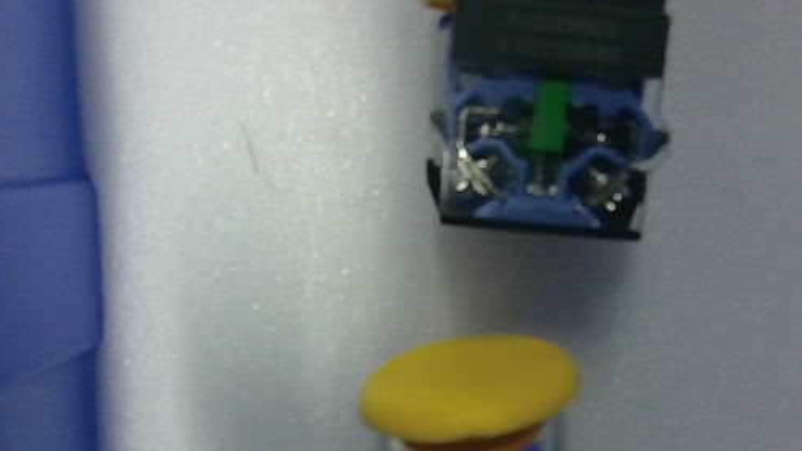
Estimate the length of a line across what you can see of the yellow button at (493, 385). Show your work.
True size ≈ 3.8 cm
Edge pixels: (361, 402), (577, 375)
Apparent size = sqrt((577 - 361)^2 + (402 - 375)^2) = 218 px
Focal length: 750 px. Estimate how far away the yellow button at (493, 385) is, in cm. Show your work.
Distance from the camera = focal length * true size / apparent size = 750 * 3.8 / 218 = 13.1 cm
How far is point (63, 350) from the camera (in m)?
0.135
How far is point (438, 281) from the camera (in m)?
0.149
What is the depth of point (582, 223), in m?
0.117
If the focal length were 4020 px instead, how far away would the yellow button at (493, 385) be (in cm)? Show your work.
Distance from the camera = focal length * true size / apparent size = 4020 * 3.8 / 218 = 70.1 cm
